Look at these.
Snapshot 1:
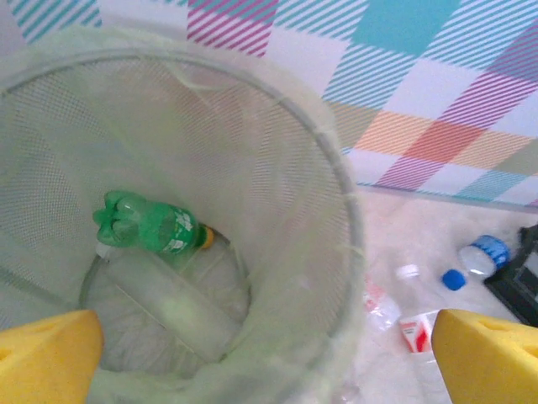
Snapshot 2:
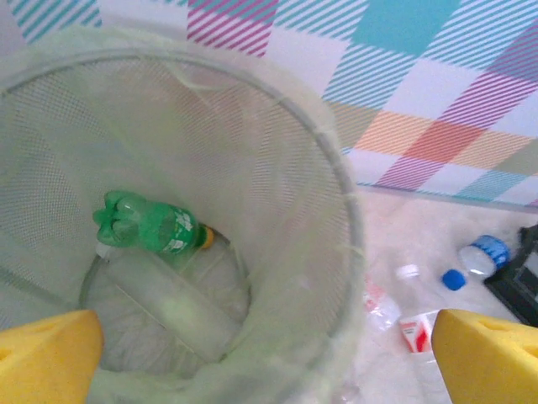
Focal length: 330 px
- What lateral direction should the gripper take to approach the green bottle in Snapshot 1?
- Left.
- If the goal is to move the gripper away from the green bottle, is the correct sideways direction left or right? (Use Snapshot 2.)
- Right.
